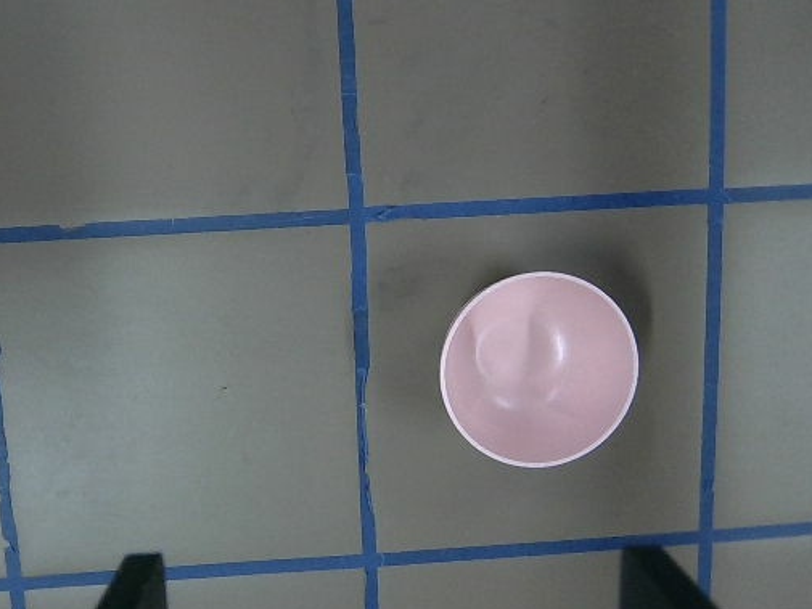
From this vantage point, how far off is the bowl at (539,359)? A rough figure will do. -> 49cm
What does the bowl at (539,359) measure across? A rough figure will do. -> 12cm
